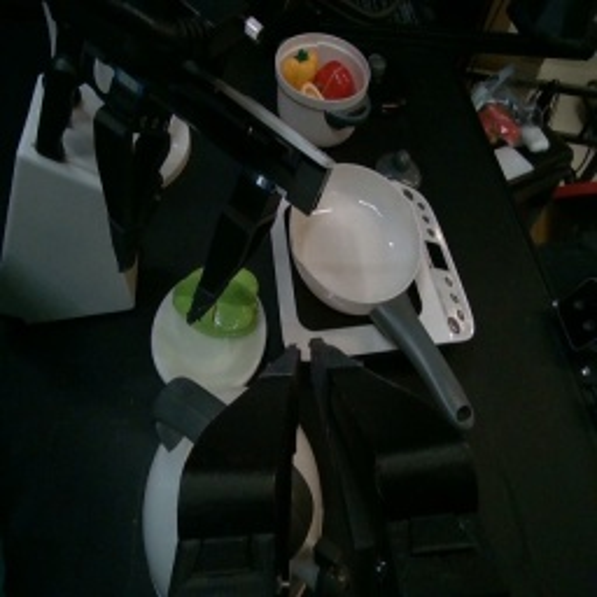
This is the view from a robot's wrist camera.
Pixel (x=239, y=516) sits 69 mm from the camera.
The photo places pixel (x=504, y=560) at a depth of 275 mm.
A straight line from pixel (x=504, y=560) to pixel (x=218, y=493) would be 294 mm long.
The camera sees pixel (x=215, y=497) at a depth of 70 mm.
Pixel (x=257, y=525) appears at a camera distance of 69 mm.
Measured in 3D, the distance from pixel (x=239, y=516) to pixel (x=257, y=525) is 4 mm.
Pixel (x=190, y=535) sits 69 mm from the camera.
